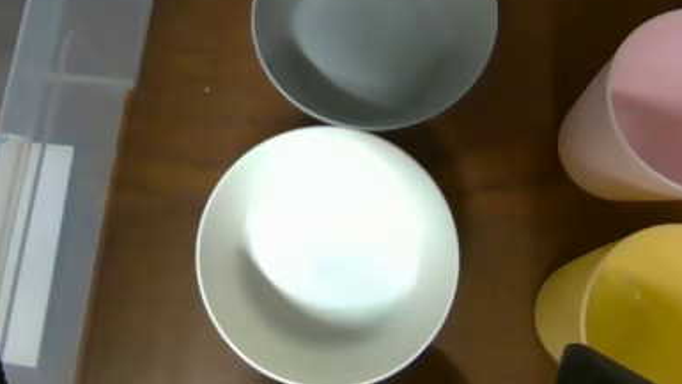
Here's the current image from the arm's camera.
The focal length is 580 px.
The surface at (241, 92) or the surface at (270, 161), farther from camera?
A: the surface at (241, 92)
B: the surface at (270, 161)
A
Tell me the distance between the camera and the white bowl at (326, 259).
A: 0.627 m
B: 0.306 m
B
Estimate the distance that separates the white bowl at (326, 259) and the surface at (633, 138).
A: 0.171 m
B: 0.039 m
C: 0.082 m
D: 0.019 m
A
What's the depth of the surface at (633, 305) in this frame?
A: 0.792 m
B: 0.187 m
C: 0.302 m
D: 0.489 m
C
Checking: how far is the surface at (681, 204) from my camera right now?
A: 0.315 m
B: 0.151 m
C: 0.658 m
A
Work out how far the surface at (633, 305) is from the surface at (270, 161).
A: 0.192 m
B: 0.380 m
A
